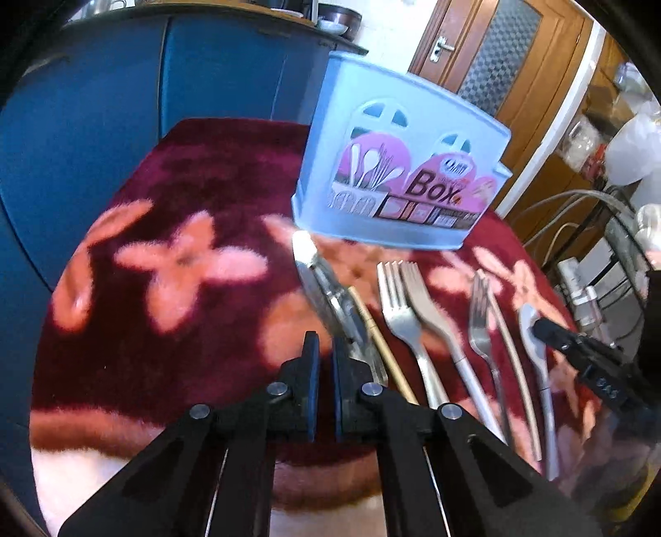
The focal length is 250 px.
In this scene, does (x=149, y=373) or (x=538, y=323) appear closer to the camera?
(x=149, y=373)

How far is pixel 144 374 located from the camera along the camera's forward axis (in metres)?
0.093

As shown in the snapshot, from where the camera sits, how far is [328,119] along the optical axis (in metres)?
0.142

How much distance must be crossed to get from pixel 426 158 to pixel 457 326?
0.127m

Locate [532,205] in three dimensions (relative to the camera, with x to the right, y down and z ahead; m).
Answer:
(1.069, -0.372, 0.985)

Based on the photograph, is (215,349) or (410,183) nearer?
(215,349)

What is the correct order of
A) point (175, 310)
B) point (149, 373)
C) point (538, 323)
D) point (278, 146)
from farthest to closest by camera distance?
point (278, 146) > point (538, 323) > point (175, 310) > point (149, 373)

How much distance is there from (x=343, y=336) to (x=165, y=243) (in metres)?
0.136

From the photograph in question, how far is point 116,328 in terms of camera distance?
0.325 feet

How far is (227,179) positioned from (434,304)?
0.726ft

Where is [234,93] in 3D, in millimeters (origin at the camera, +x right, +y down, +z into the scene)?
(-267, -511, 541)

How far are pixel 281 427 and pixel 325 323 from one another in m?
0.086

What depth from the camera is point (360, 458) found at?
0.101 m

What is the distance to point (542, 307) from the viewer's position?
0.238 meters

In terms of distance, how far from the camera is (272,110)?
2.503 ft

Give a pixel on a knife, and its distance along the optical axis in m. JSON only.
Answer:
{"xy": [306, 252], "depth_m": 0.178}

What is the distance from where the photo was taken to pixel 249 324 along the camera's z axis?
0.133 m

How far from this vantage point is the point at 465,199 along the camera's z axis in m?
0.201
